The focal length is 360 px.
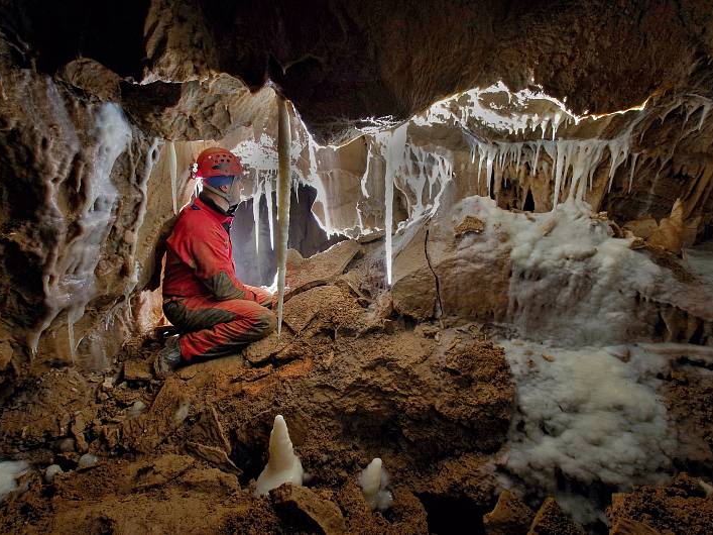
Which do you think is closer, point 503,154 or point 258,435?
point 258,435

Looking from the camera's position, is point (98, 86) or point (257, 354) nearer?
point (98, 86)

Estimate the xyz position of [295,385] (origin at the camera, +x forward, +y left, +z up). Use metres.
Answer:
(2.85, 0.48, -0.93)

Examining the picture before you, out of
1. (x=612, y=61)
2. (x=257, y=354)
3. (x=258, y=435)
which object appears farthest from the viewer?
(x=257, y=354)

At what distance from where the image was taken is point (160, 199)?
3752mm

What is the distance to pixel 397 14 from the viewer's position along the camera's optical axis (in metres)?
1.83

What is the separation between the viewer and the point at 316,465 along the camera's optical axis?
2.49m

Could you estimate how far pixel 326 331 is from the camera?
341 cm

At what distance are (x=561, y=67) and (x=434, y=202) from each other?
3924mm

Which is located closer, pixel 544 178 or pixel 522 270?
pixel 522 270

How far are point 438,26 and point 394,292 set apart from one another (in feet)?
7.72

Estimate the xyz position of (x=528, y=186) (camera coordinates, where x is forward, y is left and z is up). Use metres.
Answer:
(5.39, -2.63, 1.23)

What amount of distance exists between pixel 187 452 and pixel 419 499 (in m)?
1.61

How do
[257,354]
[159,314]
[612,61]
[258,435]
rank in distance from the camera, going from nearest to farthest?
1. [612,61]
2. [258,435]
3. [257,354]
4. [159,314]

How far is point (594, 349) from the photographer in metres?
3.00

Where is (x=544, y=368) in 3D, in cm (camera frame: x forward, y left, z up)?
(285, -151, -82)

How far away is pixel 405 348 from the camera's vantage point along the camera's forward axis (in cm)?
312

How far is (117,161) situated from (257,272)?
10362 mm

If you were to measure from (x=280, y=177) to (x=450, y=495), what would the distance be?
8.38 feet

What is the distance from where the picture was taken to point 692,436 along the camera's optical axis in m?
2.17

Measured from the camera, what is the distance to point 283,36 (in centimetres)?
190

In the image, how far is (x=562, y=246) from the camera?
11.6 ft

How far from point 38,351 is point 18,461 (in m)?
0.78
